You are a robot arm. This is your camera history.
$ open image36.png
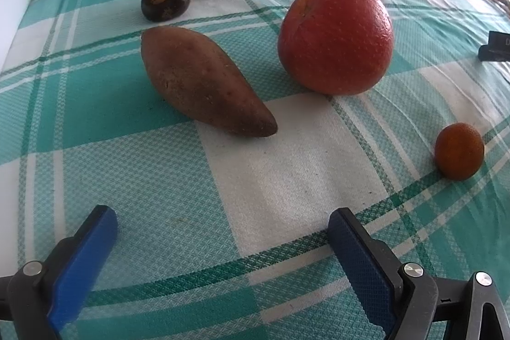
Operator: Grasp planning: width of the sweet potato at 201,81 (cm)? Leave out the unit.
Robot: 3.6
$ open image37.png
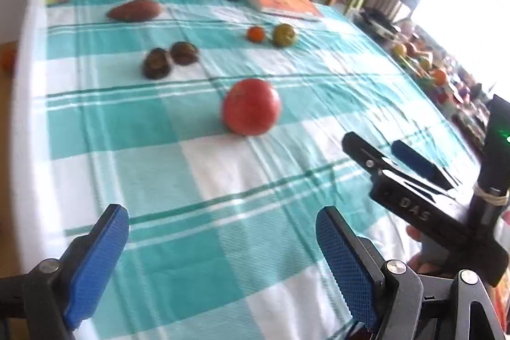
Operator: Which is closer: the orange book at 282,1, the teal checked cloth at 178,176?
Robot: teal checked cloth
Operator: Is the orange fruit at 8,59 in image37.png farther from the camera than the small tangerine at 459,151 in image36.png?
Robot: Yep
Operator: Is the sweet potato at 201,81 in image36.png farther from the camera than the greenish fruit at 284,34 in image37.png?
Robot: Nope
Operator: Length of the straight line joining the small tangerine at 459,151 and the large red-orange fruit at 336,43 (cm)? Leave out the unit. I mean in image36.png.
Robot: 9.0
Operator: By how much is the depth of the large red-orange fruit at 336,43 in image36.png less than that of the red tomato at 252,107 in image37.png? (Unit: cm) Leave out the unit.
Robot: 18.0
